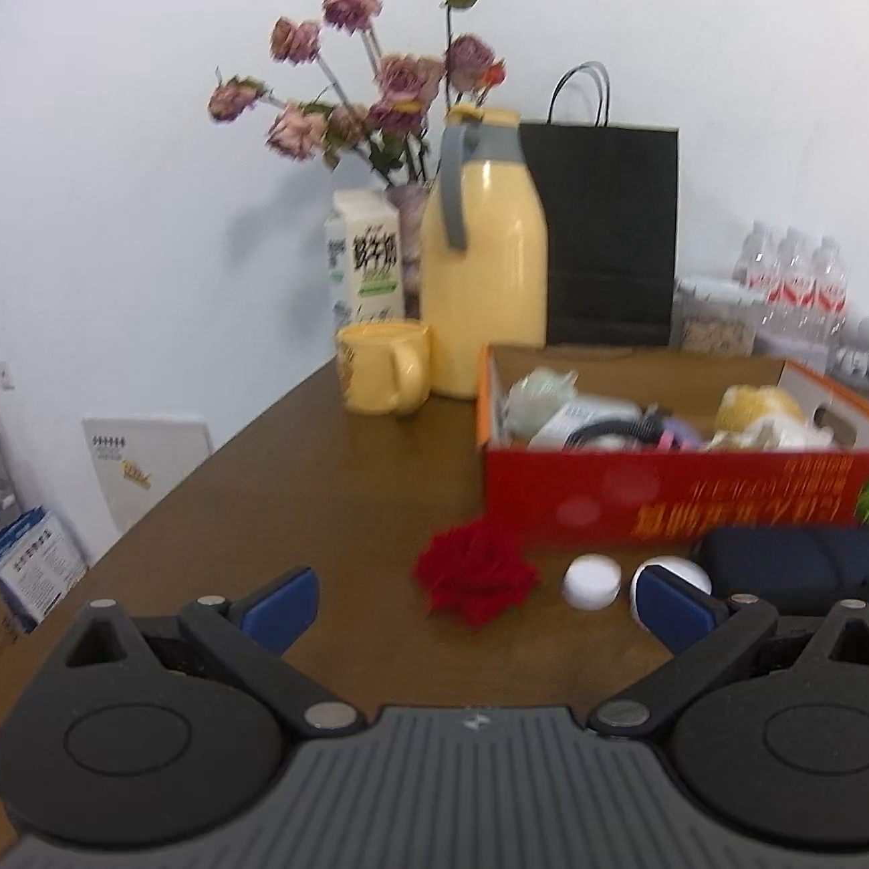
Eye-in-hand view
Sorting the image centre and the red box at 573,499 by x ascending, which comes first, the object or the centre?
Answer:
the centre
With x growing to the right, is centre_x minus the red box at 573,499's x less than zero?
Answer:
yes
